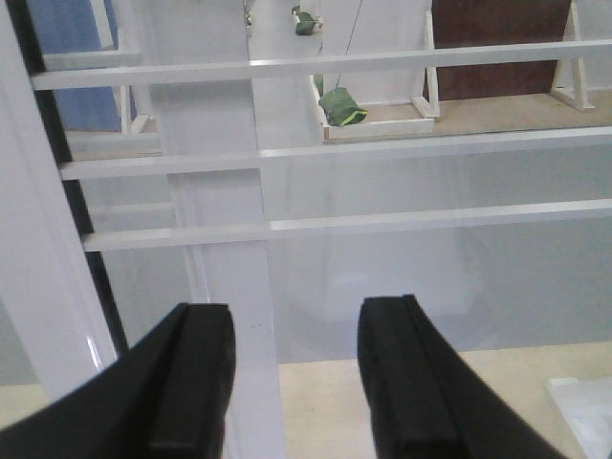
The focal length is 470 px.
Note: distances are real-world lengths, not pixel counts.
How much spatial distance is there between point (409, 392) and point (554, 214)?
0.373 meters

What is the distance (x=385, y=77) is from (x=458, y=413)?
29.1cm

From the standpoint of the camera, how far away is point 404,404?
0.080 metres

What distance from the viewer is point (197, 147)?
368 millimetres

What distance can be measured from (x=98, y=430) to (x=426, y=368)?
2.22 inches

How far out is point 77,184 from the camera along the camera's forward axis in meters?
0.390

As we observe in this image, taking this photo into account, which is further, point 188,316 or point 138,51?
point 138,51

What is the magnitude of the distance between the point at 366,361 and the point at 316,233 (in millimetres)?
298

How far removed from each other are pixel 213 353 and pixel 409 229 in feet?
1.082

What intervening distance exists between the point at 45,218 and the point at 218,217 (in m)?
0.156

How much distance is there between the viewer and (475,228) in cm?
40.5

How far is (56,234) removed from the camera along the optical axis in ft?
1.339

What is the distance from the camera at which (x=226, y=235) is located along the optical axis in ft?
1.316

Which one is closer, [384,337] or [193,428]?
[193,428]

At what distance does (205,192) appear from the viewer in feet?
1.251

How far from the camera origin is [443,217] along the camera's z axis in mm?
391

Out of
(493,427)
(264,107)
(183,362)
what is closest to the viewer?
(493,427)

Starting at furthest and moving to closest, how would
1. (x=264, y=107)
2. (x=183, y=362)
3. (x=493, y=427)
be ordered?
(x=264, y=107), (x=183, y=362), (x=493, y=427)

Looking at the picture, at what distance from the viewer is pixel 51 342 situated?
18.01 inches

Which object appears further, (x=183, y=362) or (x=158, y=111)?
(x=158, y=111)

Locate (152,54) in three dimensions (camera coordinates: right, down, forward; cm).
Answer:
(-10.8, -11.6, 36.6)

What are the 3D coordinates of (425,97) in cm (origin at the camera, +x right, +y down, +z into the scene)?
(9.5, -8.0, 34.5)

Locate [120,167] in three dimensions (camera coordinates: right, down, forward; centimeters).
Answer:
(-13.4, -3.0, 37.0)
